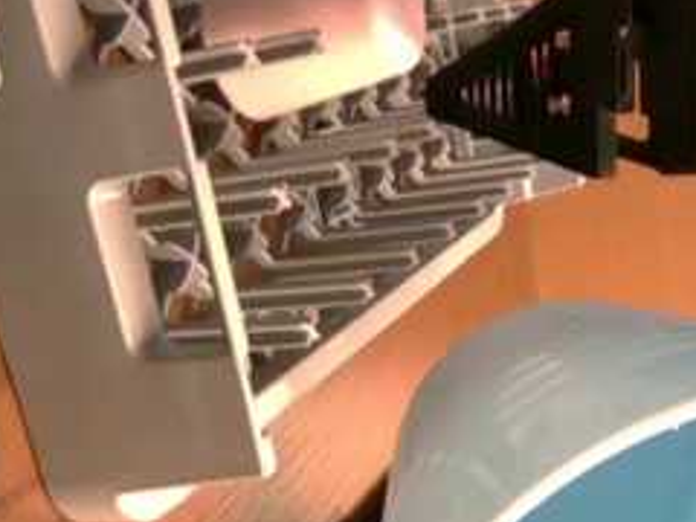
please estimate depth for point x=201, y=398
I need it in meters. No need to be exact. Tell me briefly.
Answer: From where the picture was taken, point x=201, y=398 is about 0.32 m away.
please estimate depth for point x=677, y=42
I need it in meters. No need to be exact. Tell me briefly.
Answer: From where the picture was taken, point x=677, y=42 is about 0.31 m away.
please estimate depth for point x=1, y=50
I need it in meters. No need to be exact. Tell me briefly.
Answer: From where the picture was taken, point x=1, y=50 is about 0.31 m away.
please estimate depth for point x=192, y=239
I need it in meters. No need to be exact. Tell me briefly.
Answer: From where the picture was taken, point x=192, y=239 is about 0.33 m away.
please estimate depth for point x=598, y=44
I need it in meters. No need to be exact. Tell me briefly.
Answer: From where the picture was taken, point x=598, y=44 is about 0.31 m away.
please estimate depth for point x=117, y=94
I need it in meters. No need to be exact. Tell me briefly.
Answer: From where the picture was taken, point x=117, y=94 is about 0.30 m away.
